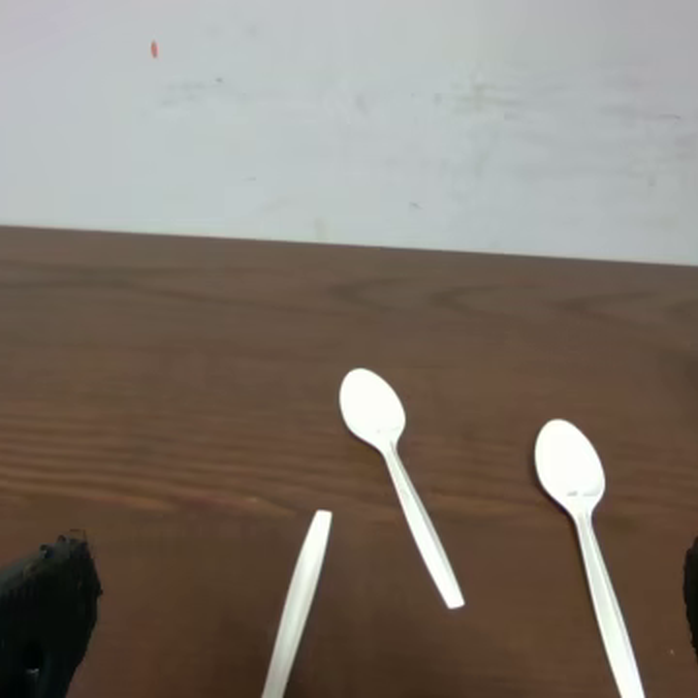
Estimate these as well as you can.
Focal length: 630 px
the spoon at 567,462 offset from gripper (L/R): 10.3 cm to the right
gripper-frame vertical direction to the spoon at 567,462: down
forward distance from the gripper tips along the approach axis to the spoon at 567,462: 22.0 cm
